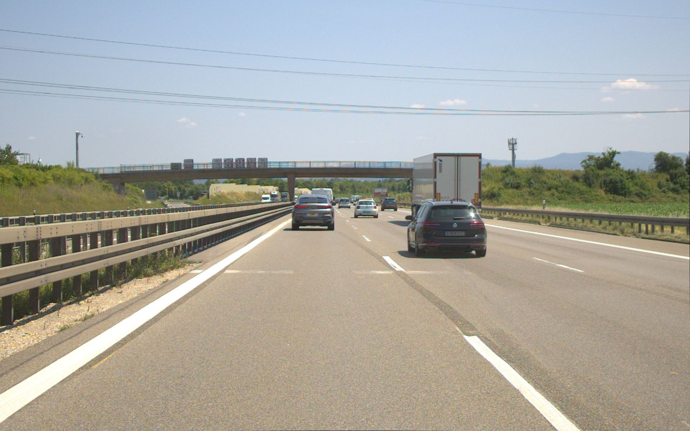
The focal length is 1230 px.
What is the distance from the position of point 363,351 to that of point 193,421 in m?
3.85

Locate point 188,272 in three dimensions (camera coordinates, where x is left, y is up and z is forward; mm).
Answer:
(3012, -1187, 24038)

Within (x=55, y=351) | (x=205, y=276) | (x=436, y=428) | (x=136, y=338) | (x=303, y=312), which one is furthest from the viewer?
(x=205, y=276)

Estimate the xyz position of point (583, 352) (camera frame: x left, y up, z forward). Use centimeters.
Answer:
(-234, -136, 1196)

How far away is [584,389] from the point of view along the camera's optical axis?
9690mm

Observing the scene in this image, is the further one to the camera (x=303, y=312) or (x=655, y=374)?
(x=303, y=312)

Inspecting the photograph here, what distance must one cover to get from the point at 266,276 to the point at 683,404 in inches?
557

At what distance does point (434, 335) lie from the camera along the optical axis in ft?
43.6

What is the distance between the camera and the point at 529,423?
8.31 m

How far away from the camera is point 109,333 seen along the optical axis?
1331cm

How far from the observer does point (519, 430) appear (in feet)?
26.1

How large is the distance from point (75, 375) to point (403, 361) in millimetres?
2931

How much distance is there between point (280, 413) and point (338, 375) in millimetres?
1742

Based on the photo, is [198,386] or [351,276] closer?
[198,386]

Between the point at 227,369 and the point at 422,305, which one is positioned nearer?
the point at 227,369

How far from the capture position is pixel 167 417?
8.45m

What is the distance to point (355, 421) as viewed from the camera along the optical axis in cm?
830

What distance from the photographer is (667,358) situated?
1160cm

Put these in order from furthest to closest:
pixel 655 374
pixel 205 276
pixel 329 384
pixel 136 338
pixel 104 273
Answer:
pixel 205 276 > pixel 104 273 > pixel 136 338 > pixel 655 374 > pixel 329 384

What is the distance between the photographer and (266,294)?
1865cm

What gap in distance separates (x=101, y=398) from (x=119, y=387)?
0.60 metres

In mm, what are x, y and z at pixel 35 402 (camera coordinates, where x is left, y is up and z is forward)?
(2314, -1432, 9263)

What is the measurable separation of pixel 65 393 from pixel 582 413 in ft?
12.7
